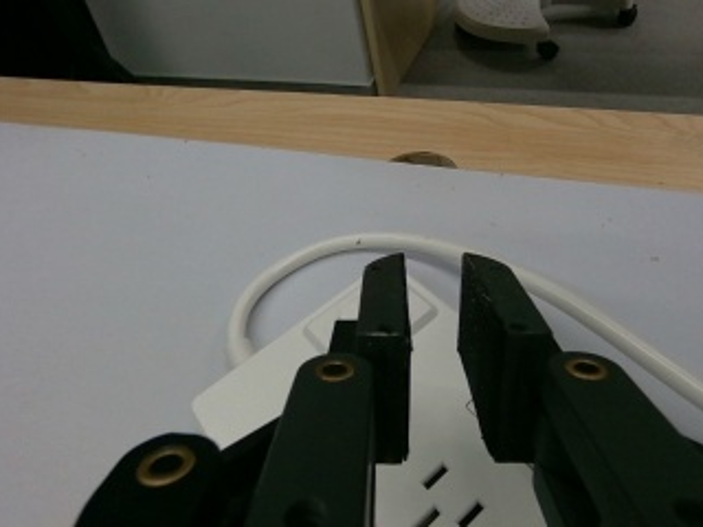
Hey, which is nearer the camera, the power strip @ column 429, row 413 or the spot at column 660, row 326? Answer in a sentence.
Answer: Of the power strip @ column 429, row 413 and the spot at column 660, row 326, the camera is closer to the power strip @ column 429, row 413.
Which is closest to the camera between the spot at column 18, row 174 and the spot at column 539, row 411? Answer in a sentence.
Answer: Of the spot at column 18, row 174 and the spot at column 539, row 411, the shallower in depth is the spot at column 539, row 411.
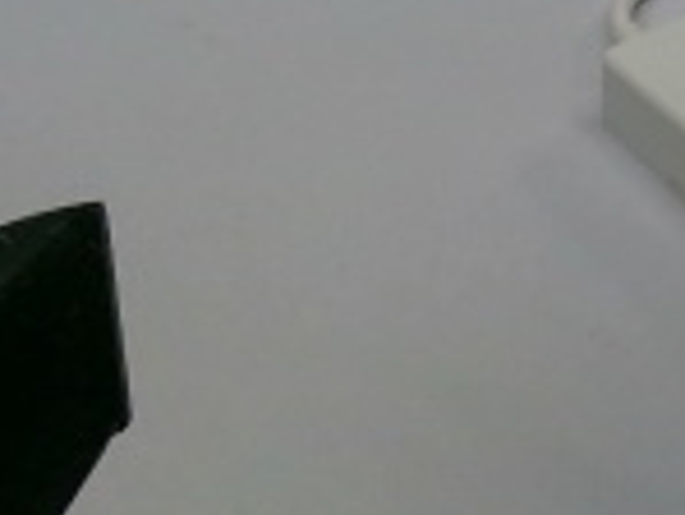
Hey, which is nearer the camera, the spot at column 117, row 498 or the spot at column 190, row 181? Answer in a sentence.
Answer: Of the spot at column 117, row 498 and the spot at column 190, row 181, the camera is closer to the spot at column 117, row 498.
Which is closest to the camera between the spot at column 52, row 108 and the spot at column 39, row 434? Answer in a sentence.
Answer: Of the spot at column 52, row 108 and the spot at column 39, row 434, the shallower in depth is the spot at column 39, row 434.
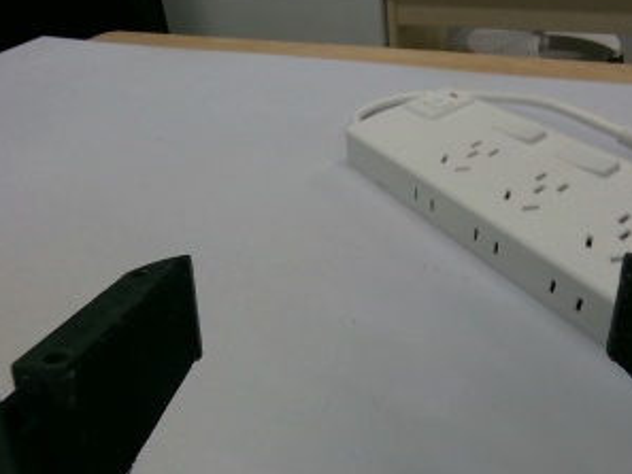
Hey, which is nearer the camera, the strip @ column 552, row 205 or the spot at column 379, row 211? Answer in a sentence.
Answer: Of the strip @ column 552, row 205 and the spot at column 379, row 211, the camera is closer to the strip @ column 552, row 205.
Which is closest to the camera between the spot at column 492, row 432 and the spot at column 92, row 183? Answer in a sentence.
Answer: Of the spot at column 492, row 432 and the spot at column 92, row 183, the shallower in depth is the spot at column 492, row 432.
